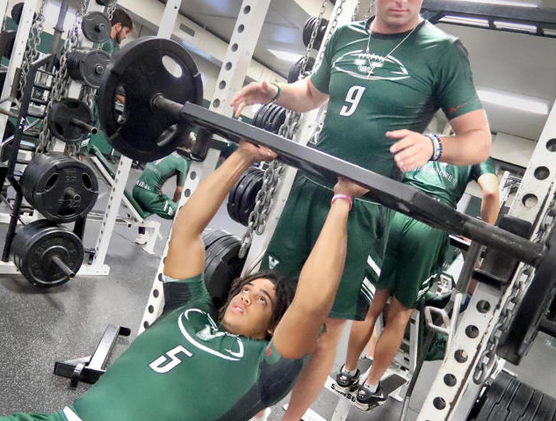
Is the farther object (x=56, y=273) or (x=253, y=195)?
(x=56, y=273)

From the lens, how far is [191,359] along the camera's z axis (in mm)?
1035

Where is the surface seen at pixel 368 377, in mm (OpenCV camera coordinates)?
(410, 768, 2283)

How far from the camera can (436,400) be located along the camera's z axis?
123 centimetres

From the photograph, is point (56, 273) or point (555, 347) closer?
point (56, 273)

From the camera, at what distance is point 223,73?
1637mm

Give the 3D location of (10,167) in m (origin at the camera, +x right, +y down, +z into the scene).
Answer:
(-1.48, -0.24, 2.59)

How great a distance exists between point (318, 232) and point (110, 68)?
0.71 meters

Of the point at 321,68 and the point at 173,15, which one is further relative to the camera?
the point at 173,15

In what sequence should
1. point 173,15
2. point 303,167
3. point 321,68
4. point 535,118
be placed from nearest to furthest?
point 303,167 → point 321,68 → point 173,15 → point 535,118

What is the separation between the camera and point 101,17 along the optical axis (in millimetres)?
2743

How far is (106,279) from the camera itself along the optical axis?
332 cm

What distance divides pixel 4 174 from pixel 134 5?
22.7 feet

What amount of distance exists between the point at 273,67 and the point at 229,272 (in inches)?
441

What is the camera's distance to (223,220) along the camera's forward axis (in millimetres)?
7623

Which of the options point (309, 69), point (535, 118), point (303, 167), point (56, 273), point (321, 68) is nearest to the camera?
point (303, 167)

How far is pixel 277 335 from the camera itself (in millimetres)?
1060

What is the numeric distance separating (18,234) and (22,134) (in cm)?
57

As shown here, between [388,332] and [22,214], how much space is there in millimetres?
3109

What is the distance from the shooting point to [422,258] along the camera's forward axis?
201cm

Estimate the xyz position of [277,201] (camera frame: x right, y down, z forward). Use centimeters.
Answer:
(-1, -3, 163)

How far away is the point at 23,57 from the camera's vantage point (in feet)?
9.72

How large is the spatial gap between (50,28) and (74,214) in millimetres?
7599
